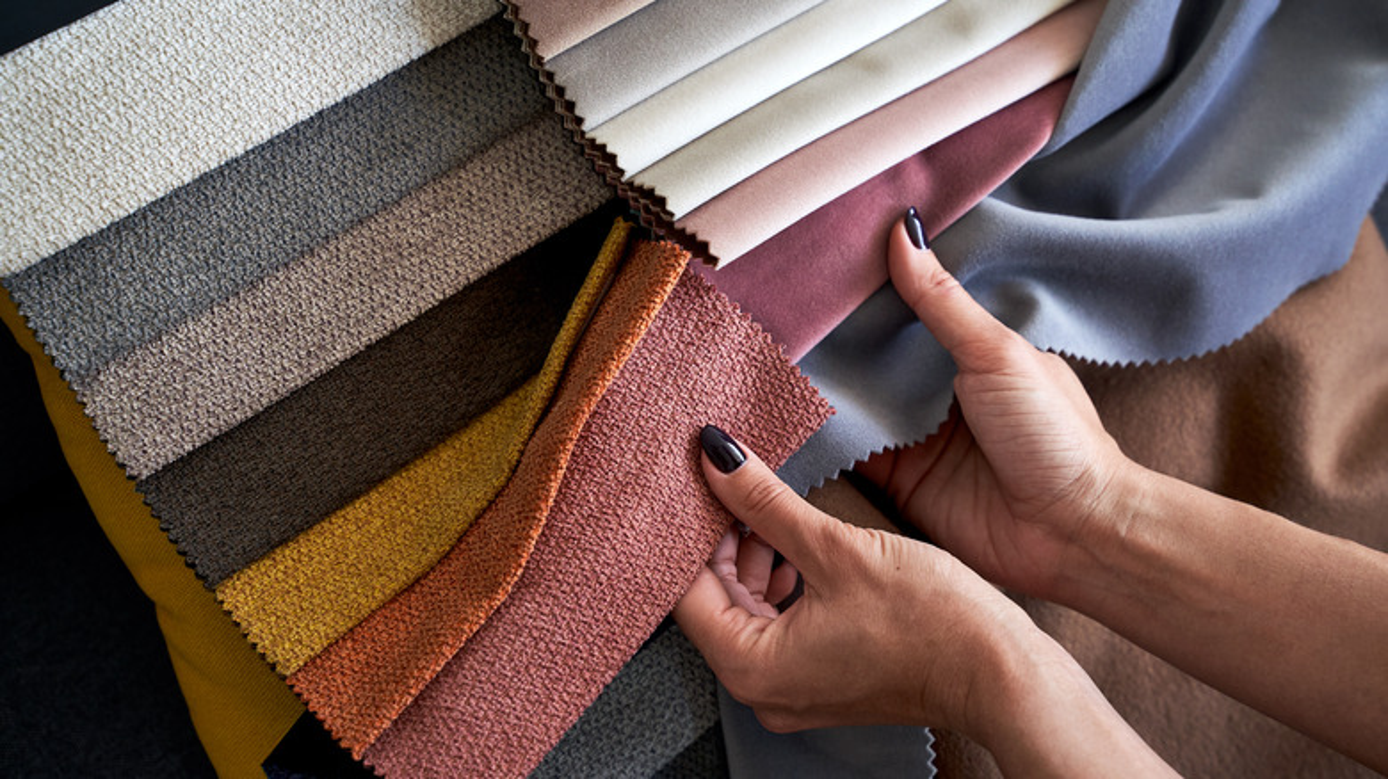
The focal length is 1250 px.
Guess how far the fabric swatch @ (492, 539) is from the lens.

Roughly 421 millimeters

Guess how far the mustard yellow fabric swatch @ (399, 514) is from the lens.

Roughly 431 millimeters

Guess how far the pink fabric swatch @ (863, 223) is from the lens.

Roughly 459 millimeters

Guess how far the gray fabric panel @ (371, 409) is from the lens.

Roughly 429 millimeters

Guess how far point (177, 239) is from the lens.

Roughly 401 millimeters

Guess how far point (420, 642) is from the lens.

Roughly 415 millimeters

